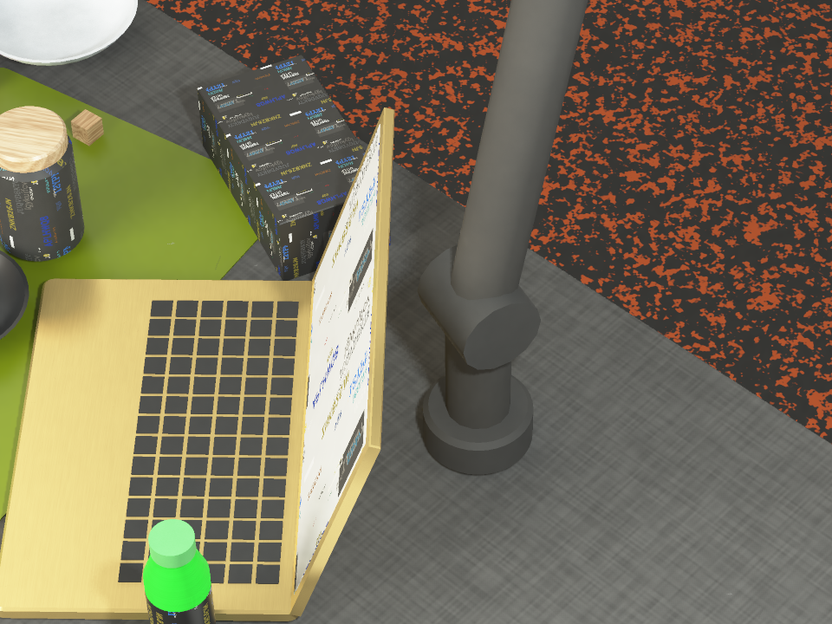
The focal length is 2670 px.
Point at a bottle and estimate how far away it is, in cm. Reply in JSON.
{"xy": [177, 577], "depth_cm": 173.2}
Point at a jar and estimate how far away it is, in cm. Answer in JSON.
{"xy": [38, 185], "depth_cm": 199.9}
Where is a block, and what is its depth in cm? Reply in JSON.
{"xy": [87, 127], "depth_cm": 214.0}
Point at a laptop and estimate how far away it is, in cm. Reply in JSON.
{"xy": [202, 425], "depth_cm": 193.6}
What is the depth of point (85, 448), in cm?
192.4
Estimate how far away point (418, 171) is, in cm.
333.9
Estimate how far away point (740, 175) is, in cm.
332.6
